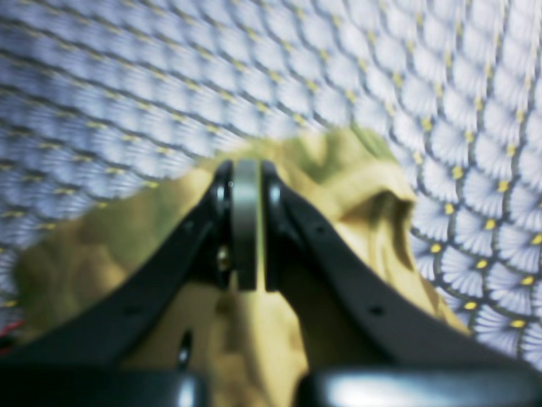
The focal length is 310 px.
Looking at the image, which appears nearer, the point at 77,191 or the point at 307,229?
the point at 307,229

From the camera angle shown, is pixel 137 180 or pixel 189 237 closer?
pixel 189 237

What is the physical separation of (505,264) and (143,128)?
0.254m

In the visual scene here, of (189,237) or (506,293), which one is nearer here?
(189,237)

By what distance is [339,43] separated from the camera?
224 millimetres

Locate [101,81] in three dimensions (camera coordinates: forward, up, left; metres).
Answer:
(0.227, 0.092, 0.128)

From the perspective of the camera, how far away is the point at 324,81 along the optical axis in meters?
0.219

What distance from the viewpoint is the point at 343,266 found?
0.070m

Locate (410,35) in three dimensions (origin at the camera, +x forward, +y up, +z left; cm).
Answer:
(22.4, 11.9, -9.9)

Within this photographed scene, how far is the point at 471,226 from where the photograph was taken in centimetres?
19.9

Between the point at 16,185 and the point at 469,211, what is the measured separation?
1.014 feet

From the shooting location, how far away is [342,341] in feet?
0.205

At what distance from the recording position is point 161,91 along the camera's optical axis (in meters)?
0.224

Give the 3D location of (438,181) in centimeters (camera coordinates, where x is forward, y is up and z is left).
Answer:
(20.4, 1.4, -10.8)

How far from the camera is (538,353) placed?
18.7 cm

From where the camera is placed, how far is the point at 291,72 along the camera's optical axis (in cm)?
22.2

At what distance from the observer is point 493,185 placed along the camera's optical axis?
20.4cm

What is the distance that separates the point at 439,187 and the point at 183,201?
0.536 ft

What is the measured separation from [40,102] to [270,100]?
17.3 centimetres

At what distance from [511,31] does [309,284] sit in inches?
10.25
